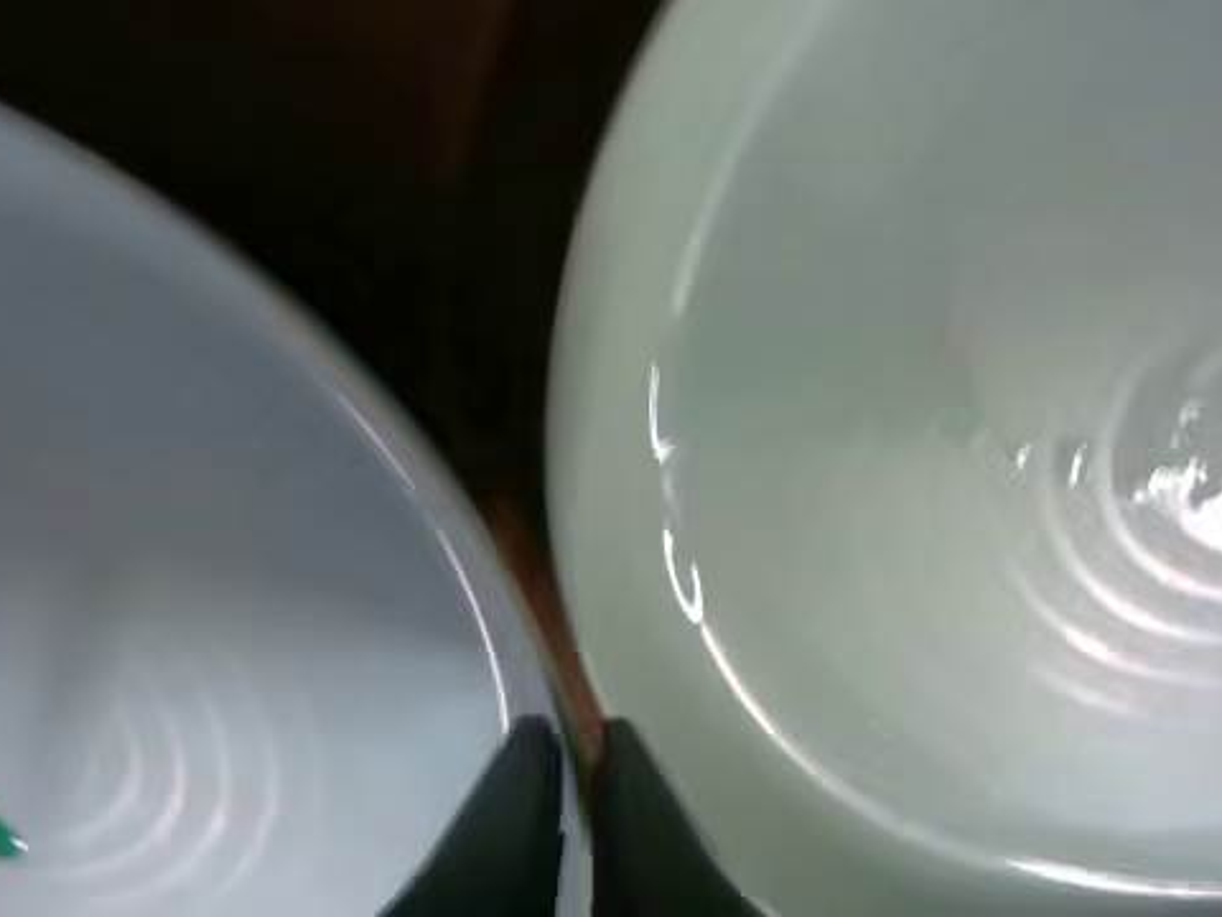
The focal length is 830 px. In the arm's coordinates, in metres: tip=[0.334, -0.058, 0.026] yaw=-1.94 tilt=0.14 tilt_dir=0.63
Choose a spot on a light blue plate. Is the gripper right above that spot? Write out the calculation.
Light blue plate: pixel (98, 510)
Going straight down, the gripper lands at: (592, 635)
Offset right in the image ≈ -0.066 m
Offset up in the image ≈ 0.020 m
Image right, in the arm's axes = (cos(yaw), sin(yaw)) = (cos(-1.94), sin(-1.94)) = (-0.361, -0.933)
Image up, in the arm's axes = (-sin(yaw), cos(yaw)) = (0.933, -0.361)
Move = offset right * image right + offset up * image up = -0.066 * (-0.361, -0.933) + 0.020 * (0.933, -0.361) = (0.042, 0.054) m
Target = tip + move = (0.334, -0.058) + (0.042, 0.054) = (0.376, -0.004) m
Distance to move = sqrt(0.042^2 + 0.054^2) = 0.068 m
Lined up (within 0.02 m)? 0.068 >= 0.02, so no
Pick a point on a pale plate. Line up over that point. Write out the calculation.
Pale plate: pixel (986, 459)
Going straight down, the gripper lands at: (592, 635)
Offset right in the image ≈ 0.052 m
Offset up in the image ≈ 0.027 m
Image right, in the arm's axes = (cos(yaw), sin(yaw)) = (cos(-1.94), sin(-1.94)) = (-0.361, -0.933)
Image up, in the arm's axes = (-sin(yaw), cos(yaw)) = (0.933, -0.361)
Move = offset right * image right + offset up * image up = 0.052 * (-0.361, -0.933) + 0.027 * (0.933, -0.361) = (0.006, -0.058) m
Target = tip + move = (0.334, -0.058) + (0.006, -0.058) = (0.340, -0.116) m
Distance to move = sqrt(0.006^2 + (-0.058)^2) = 0.058 m
Lined up before moving (within 0.02 m)? 0.058 >= 0.02, so no
